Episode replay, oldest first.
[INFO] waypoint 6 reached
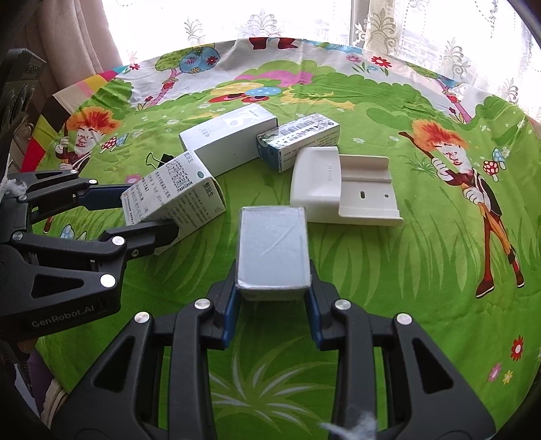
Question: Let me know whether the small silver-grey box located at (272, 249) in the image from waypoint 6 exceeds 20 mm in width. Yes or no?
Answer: Yes

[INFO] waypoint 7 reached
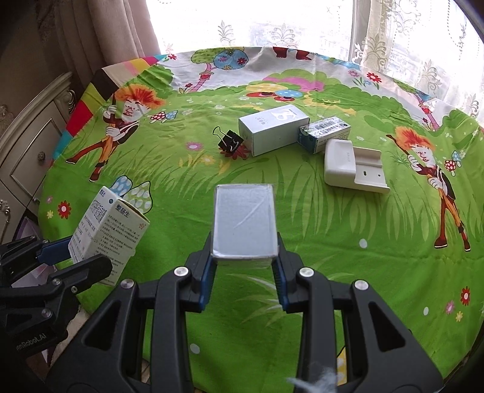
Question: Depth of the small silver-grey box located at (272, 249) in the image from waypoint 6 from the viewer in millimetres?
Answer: 96

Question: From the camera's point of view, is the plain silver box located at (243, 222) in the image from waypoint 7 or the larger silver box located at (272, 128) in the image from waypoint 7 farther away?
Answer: larger silver box

